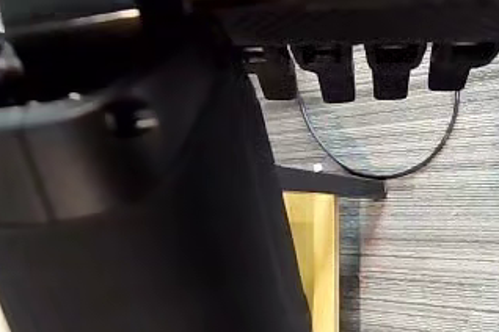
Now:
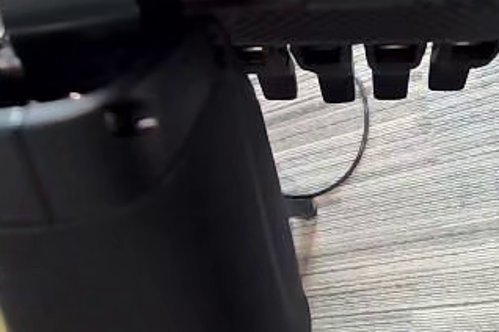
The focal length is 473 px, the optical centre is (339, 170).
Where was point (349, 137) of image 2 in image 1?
[433, 123]
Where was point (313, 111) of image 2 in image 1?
hidden
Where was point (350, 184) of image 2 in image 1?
[427, 172]
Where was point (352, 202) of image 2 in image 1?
[425, 191]
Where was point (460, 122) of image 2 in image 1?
out of view
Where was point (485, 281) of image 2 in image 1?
out of view
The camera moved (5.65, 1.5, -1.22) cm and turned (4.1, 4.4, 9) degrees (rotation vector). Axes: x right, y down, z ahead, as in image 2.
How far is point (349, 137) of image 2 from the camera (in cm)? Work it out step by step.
In image 1: (433, 123)
Lens distortion: small
With the camera's turn undone = (433, 123) rotated by (-4.1, -4.4, -9) degrees = (390, 146)
Parallax in x = 390 - 349 = 41 px
Pixels from centre = 390 - 339 = 51 px
Depth = (focal length * move right - pixels from centre * move ahead) / parallax = (473 * 5.65 - 51 * (-1.22)) / 41 = (2672.45 - (-62.22)) / 41 = 2734.67 / 41 = 66.7 cm
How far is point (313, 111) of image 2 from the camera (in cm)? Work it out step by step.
In image 1: hidden, so can't triangulate
Estimated depth ≈ 69.6 cm
